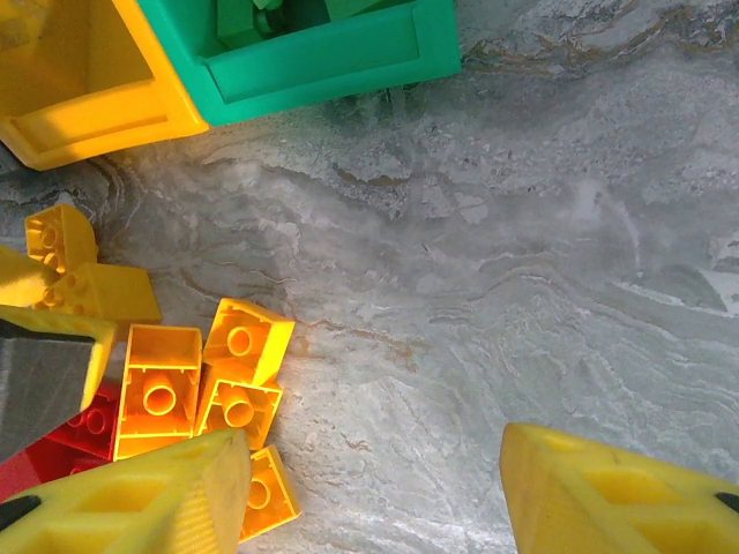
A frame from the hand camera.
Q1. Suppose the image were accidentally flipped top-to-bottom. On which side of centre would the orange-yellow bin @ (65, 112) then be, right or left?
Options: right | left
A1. left

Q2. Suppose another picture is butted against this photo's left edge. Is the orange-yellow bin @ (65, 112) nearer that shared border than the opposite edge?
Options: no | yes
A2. yes

